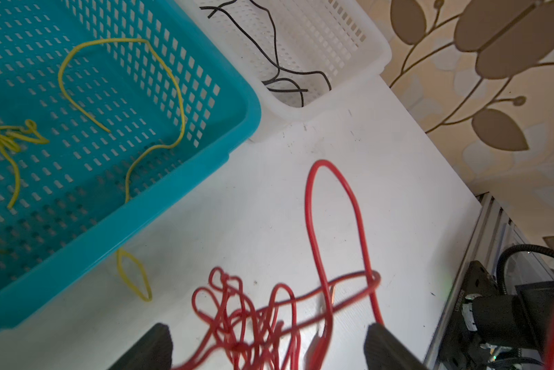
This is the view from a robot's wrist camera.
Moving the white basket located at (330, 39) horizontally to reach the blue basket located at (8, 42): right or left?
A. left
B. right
A. left
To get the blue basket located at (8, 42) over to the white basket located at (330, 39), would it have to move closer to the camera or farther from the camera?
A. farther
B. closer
A. farther
